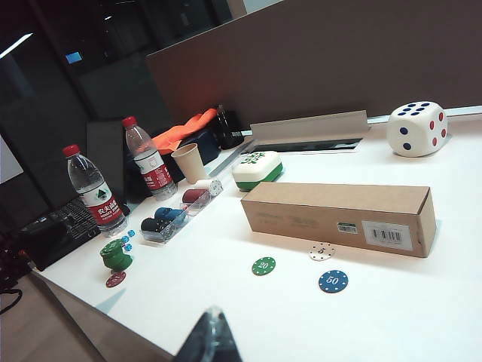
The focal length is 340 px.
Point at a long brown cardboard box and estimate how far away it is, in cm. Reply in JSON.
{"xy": [338, 215], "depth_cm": 48.2}
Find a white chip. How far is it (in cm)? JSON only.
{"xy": [323, 250], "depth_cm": 50.8}
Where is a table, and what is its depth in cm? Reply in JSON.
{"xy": [422, 317], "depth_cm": 36.4}
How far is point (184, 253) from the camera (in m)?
0.640
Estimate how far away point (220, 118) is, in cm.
107.6
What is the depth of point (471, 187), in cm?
51.8
